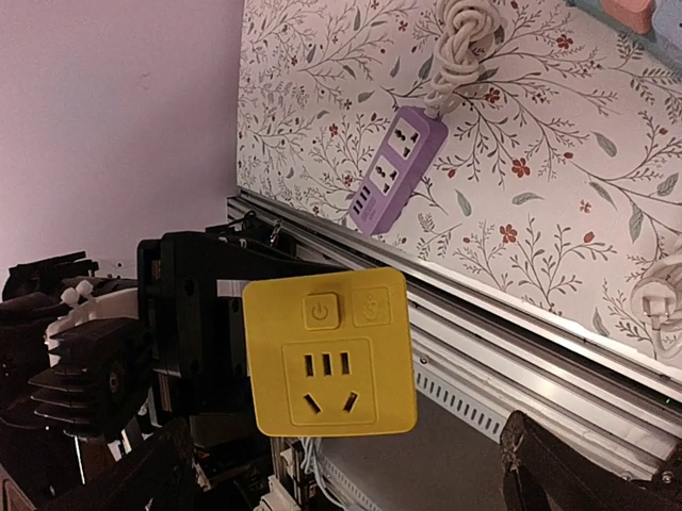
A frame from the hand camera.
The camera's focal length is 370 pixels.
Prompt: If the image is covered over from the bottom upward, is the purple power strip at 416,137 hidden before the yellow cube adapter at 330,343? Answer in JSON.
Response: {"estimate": "no"}

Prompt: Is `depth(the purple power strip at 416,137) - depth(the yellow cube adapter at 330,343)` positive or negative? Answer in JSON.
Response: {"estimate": "positive"}

